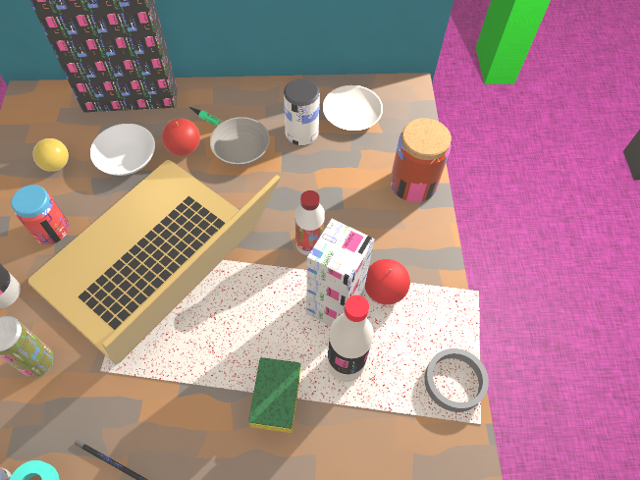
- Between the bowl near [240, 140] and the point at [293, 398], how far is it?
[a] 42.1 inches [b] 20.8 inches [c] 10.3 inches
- b
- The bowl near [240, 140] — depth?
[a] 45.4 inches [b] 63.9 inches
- a
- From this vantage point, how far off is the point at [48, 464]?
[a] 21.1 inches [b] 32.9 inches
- b
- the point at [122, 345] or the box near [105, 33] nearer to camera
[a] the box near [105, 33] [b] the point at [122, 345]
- b
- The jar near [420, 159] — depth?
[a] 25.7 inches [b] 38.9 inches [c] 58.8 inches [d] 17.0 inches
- b
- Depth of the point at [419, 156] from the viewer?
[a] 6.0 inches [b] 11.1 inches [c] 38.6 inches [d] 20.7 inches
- c
